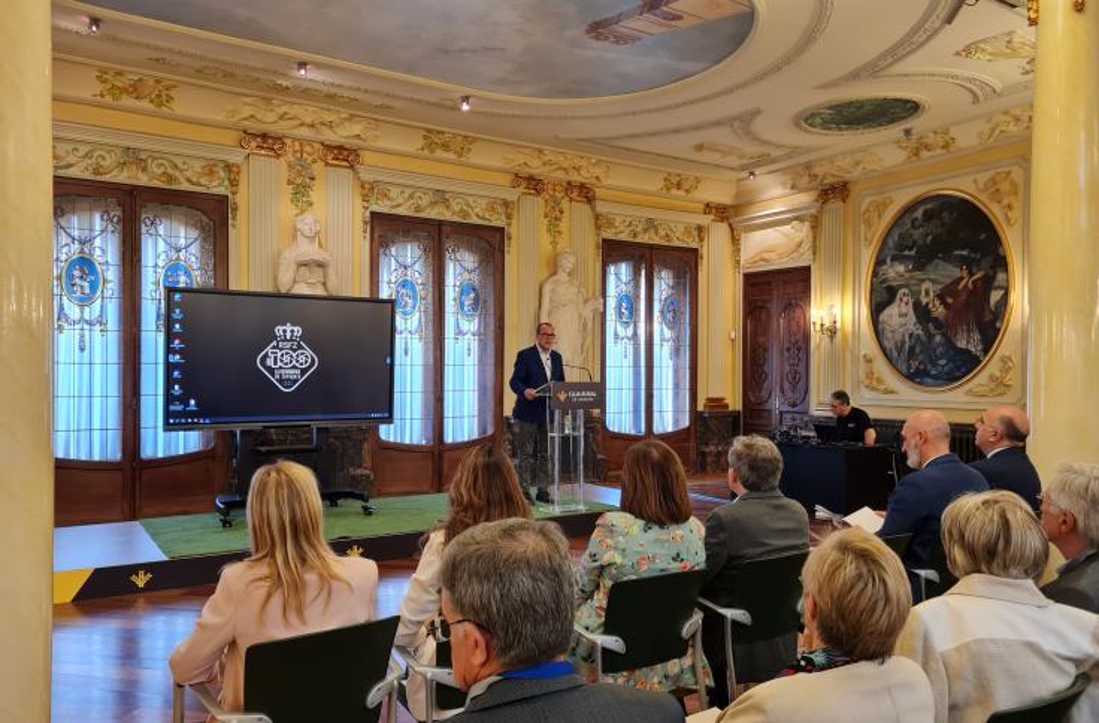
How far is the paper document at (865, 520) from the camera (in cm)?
356.3
